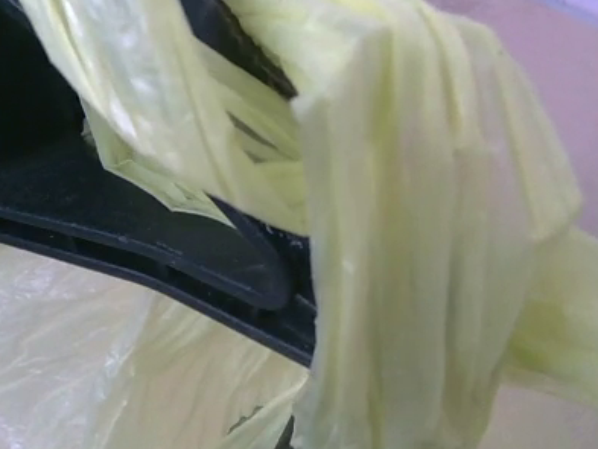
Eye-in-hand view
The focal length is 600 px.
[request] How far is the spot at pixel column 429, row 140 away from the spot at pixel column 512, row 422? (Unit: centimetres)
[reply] Around 29.5 cm.
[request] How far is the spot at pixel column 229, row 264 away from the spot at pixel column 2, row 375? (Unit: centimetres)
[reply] Around 36.8 cm.
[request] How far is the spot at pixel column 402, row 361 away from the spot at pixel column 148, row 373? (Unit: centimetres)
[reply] Around 31.4 cm.
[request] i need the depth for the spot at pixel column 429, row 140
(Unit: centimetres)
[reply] Around 6.6 cm.
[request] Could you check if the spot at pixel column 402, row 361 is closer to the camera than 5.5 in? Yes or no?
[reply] Yes.
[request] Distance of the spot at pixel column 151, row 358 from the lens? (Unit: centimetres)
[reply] Around 36.5 cm.
